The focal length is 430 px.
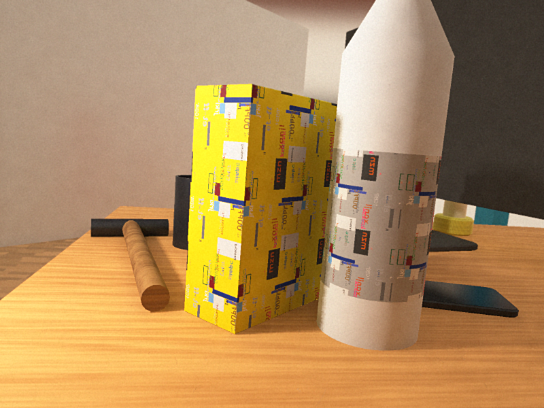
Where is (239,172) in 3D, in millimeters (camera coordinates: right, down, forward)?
(-25, -24, 333)

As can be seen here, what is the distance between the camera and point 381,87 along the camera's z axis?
1.036 ft

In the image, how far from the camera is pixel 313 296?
436 millimetres

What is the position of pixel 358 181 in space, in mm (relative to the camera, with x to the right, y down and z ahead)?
(66, -17, 331)

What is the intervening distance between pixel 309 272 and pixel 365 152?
0.482ft

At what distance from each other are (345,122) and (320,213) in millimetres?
111

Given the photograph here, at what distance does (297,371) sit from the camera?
299 mm

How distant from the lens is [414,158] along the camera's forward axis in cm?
32.0

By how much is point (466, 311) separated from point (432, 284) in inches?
2.50

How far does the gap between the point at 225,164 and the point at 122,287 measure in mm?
187

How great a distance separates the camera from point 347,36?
3.279 ft

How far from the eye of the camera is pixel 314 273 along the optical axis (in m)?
0.430

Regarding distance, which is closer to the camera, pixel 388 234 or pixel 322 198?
pixel 388 234

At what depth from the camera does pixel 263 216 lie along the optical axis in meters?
0.354

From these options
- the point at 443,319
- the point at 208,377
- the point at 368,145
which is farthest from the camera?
the point at 443,319

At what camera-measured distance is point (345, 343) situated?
34.7 cm

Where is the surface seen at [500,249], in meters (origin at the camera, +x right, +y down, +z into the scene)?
(0.409, 0.081, 0.770)

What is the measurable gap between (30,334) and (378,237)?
0.889 feet

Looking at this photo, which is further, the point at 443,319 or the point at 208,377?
the point at 443,319

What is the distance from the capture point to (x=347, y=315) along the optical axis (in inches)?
13.54

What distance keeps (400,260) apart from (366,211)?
4.6cm

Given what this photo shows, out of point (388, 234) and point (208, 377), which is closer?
point (208, 377)

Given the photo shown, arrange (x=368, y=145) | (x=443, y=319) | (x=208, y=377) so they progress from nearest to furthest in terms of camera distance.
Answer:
1. (x=208, y=377)
2. (x=368, y=145)
3. (x=443, y=319)
